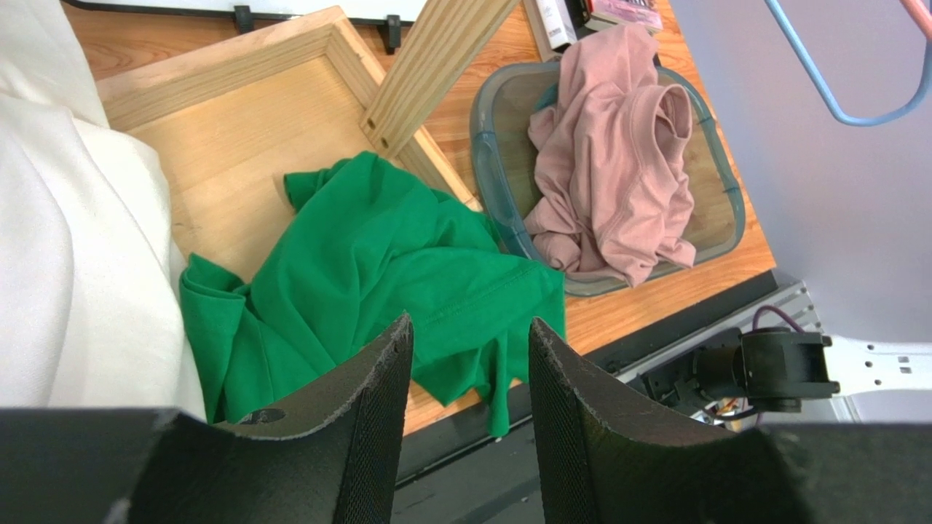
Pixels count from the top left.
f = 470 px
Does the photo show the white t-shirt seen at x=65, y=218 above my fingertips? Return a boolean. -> True
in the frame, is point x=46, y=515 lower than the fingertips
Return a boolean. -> True
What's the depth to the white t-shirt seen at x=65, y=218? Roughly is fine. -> 9 inches
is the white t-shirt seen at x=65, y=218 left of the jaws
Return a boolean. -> True
